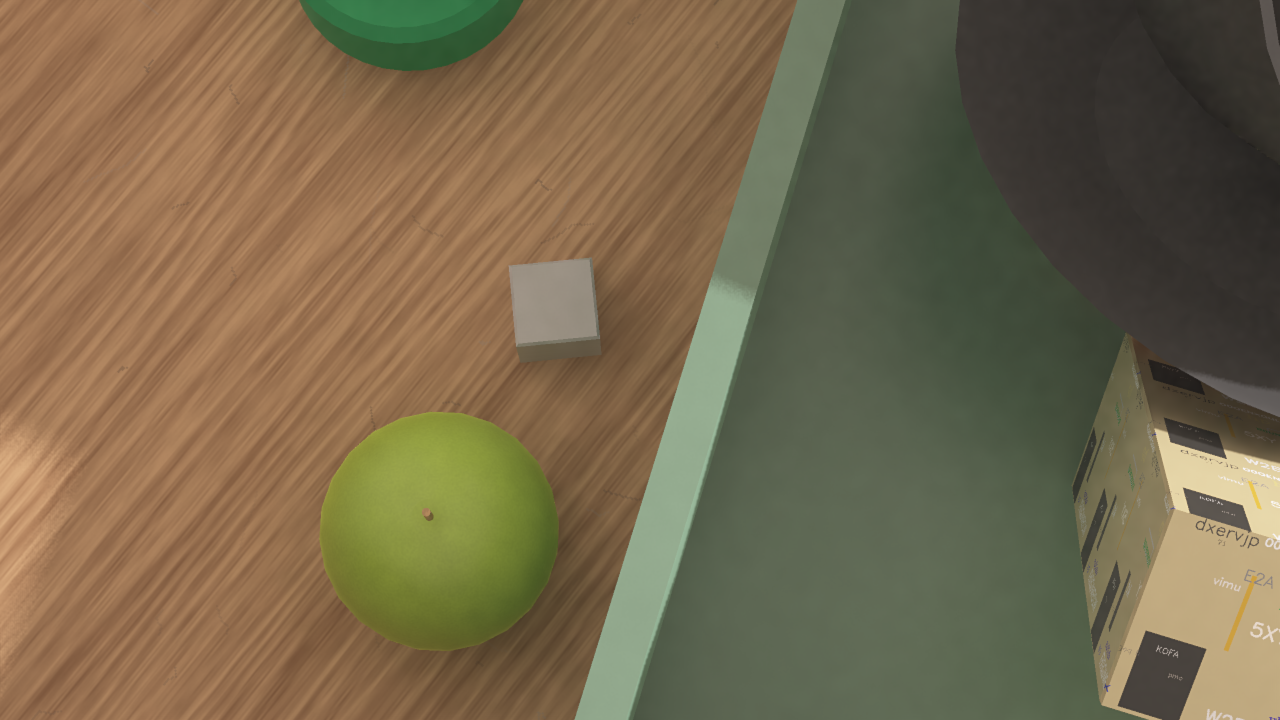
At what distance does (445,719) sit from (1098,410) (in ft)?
0.757

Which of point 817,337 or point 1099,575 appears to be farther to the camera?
point 817,337

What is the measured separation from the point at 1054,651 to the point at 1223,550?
16.7 cm

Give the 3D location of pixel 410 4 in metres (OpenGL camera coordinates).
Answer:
(-0.074, 0.115, -0.703)

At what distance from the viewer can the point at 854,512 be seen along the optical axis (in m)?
0.702

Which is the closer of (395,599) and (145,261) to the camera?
(395,599)

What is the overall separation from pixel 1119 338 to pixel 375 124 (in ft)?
0.846

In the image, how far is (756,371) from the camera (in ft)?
2.333

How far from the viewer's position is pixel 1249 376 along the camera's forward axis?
588 mm

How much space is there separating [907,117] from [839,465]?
0.396ft

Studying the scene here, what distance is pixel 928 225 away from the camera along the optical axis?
2.365ft

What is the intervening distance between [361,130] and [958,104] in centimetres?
20.1

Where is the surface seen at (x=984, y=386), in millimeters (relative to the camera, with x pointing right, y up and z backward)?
(113, -9, -710)

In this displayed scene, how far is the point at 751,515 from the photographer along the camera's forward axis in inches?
27.62

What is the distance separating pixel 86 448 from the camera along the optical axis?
70.9cm

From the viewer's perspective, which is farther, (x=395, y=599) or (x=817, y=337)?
(x=817, y=337)

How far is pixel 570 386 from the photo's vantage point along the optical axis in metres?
0.713

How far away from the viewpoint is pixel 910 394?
710 mm

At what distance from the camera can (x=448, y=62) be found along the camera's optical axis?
729 millimetres

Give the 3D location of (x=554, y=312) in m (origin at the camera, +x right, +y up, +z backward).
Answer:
(-0.027, 0.015, -0.691)

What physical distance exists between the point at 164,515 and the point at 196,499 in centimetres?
1.1
